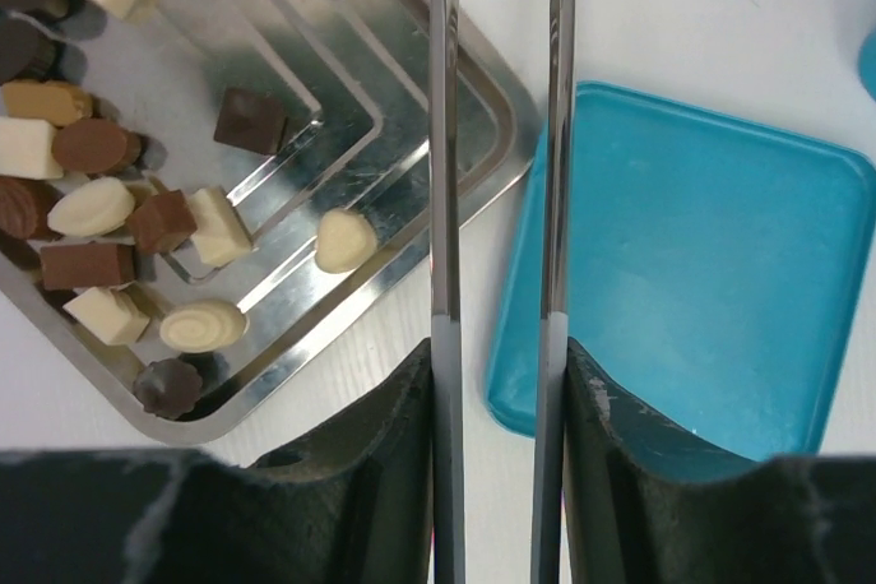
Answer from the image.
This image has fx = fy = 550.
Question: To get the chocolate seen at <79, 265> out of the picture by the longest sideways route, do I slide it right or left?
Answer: Right.

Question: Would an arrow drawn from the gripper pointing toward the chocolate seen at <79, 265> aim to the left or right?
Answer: Left.

